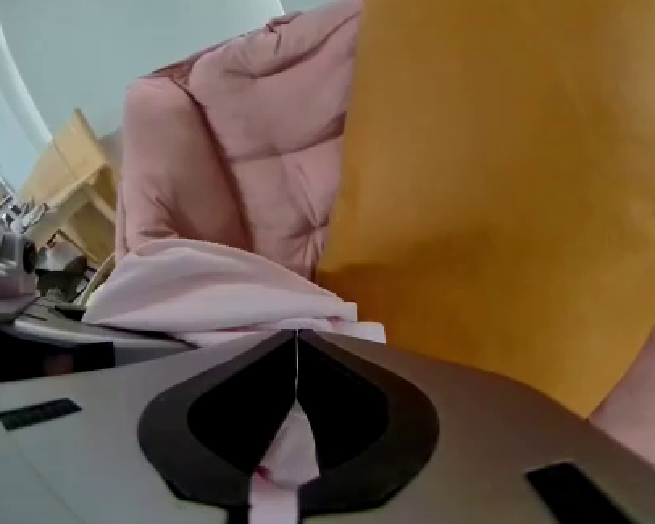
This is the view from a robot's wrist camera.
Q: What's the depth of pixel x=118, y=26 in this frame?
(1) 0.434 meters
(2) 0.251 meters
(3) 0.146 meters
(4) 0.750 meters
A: 1
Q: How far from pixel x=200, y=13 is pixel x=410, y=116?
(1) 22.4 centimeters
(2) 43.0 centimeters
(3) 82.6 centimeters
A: 3
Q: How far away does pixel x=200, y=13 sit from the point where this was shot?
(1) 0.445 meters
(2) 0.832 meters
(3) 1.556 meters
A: 1
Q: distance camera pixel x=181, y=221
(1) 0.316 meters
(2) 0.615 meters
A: 1
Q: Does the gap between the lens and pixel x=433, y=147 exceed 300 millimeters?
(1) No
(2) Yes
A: 1
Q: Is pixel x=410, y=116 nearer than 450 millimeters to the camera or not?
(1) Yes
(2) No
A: 1
